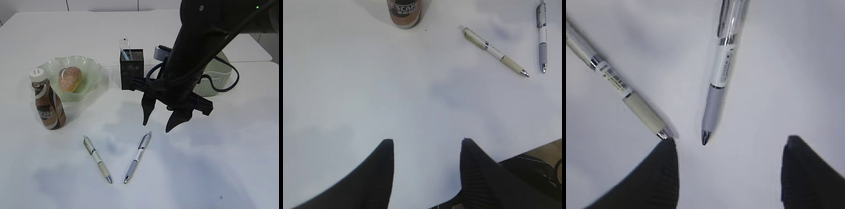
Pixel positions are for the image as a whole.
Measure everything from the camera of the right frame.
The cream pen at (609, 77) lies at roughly 260 millimeters from the camera.
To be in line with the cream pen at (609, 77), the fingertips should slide 93 millimeters left.
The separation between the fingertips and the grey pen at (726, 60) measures 115 millimeters.
